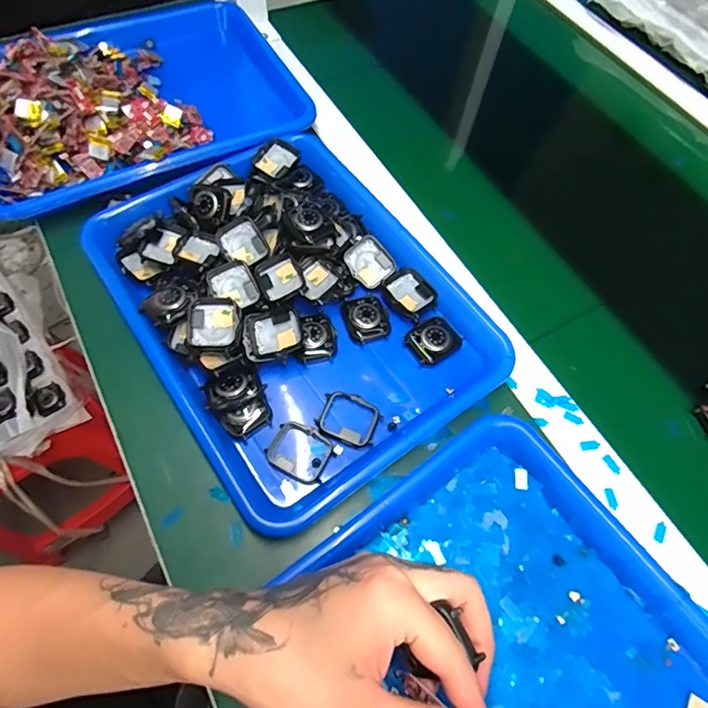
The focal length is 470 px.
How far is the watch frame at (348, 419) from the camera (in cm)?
37.5
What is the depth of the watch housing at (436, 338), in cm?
41.2
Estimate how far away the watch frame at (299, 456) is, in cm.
36.3
